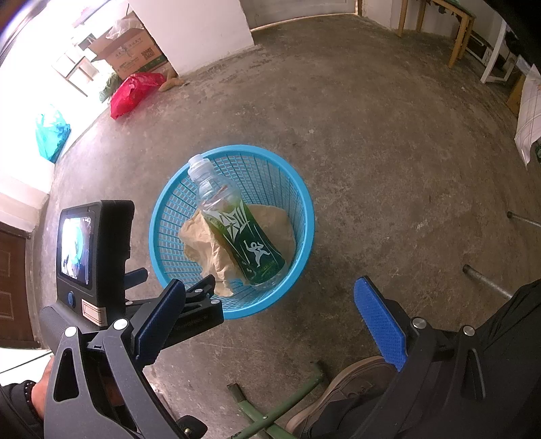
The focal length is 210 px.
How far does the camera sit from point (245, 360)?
0.41 m

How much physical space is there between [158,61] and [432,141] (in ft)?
4.69

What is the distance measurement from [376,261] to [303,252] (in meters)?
0.27

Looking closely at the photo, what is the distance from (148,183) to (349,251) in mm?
653

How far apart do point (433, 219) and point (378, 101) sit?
1.381ft

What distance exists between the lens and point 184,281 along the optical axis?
1.004 feet

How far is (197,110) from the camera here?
2.180 ft

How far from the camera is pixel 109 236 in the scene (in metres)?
0.10

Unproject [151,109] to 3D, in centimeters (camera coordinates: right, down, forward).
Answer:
(-55.1, -53.7, 74.7)

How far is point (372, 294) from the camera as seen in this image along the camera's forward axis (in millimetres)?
90

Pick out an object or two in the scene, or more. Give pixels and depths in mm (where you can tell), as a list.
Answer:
- metal pipe (487, 280)
- round blue mesh basket (153, 232)
- red plastic bag (134, 92): 700 mm
- cardboard box (132, 50)
- clear plastic bottle (243, 243)
- teal bag (52, 134)

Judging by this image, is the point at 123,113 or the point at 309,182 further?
the point at 123,113

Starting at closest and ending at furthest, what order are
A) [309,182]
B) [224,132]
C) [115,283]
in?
[115,283], [309,182], [224,132]

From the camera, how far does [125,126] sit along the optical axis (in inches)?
30.28

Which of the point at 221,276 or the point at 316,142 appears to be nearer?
the point at 221,276

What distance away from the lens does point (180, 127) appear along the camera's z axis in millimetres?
657

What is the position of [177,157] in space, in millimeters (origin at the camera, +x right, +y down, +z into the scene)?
(-305, -223, 617)

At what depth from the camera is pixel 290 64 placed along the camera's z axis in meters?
0.65
